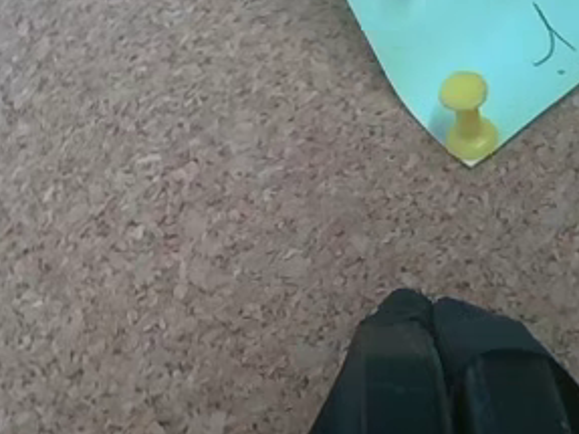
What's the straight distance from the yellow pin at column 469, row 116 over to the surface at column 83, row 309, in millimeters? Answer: about 62mm
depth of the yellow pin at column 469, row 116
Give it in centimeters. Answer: about 11.3cm
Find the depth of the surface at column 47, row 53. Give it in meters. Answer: about 0.145m
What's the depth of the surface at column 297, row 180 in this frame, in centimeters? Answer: about 12.3cm
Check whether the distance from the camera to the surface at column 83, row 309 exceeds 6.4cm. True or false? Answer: true
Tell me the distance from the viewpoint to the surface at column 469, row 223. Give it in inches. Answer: about 4.5in
